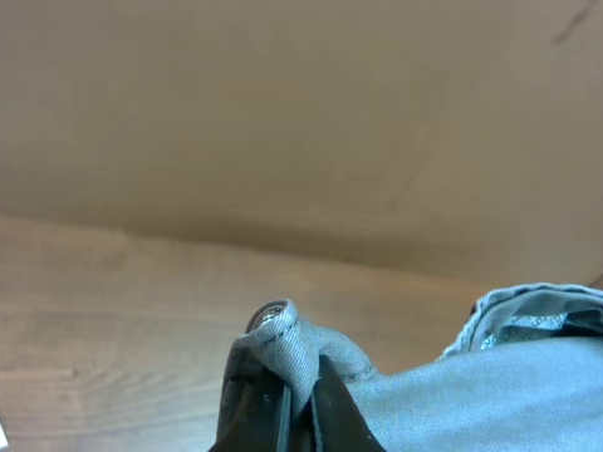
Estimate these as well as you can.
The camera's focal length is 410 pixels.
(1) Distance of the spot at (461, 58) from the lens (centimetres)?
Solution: 51.5 centimetres
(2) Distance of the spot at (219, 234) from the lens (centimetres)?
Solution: 74.1 centimetres
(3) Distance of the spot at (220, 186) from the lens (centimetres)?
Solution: 64.7 centimetres
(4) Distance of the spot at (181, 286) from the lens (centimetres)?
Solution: 68.4 centimetres
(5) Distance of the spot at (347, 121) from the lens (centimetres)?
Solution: 57.4 centimetres
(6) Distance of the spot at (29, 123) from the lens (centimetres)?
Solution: 53.1 centimetres
